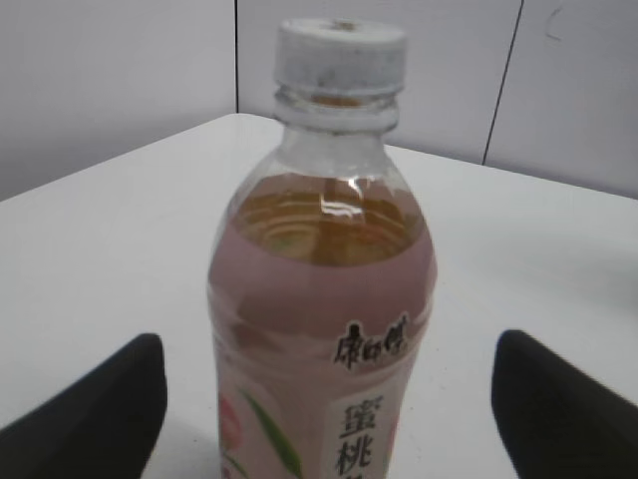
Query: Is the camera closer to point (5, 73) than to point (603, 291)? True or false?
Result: false
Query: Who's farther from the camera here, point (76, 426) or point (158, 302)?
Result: Farther: point (158, 302)
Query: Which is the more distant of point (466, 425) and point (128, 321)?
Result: It would be point (128, 321).
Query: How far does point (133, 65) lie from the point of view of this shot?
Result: Estimated at 61.6 cm.
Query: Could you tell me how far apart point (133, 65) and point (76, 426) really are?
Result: Around 61.4 cm.
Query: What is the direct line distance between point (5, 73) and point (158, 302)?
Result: I'd say 32.2 cm.
